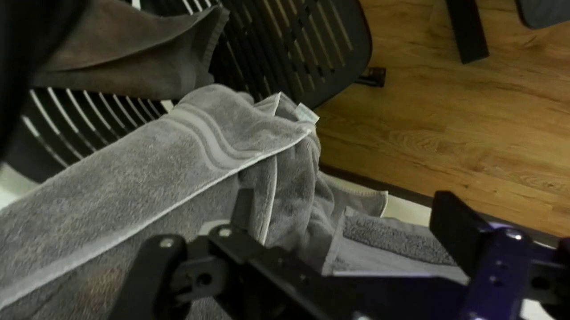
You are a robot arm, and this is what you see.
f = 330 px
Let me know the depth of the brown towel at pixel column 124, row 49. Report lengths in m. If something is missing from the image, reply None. Maybe 0.623 m.
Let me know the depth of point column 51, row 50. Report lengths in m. It's roughly 0.518 m from the lens.
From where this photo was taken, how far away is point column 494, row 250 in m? Roughly 0.099 m from the viewpoint.
